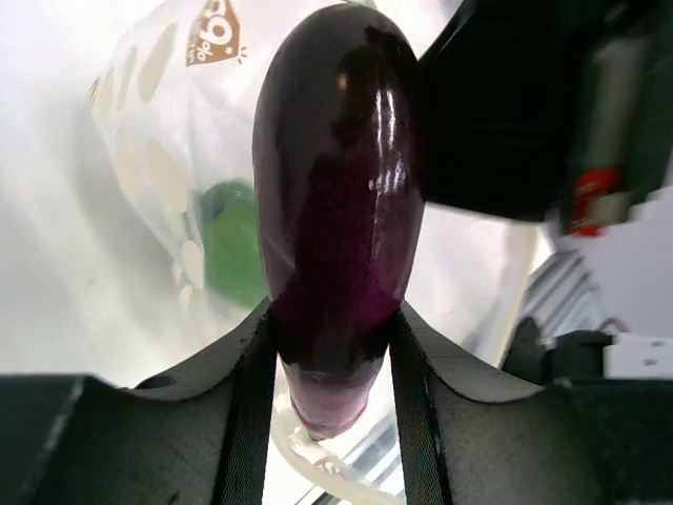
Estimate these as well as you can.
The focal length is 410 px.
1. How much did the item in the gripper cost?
I can't tell its price from the photo.
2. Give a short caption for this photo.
Gripper holding a shiny eggplant
3. Looking at this photo, what's the depth of the bag located at (232, 241) (centimetres)?
31 cm.
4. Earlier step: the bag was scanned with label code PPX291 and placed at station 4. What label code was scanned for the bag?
PPX291
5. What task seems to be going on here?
A gripper seems to be moving a vegetable into or out of a bag.
6. Answer this for the image: the purple eggplant located at (337, 209) closer to the camera than the point at (473, 311)?
Yes.
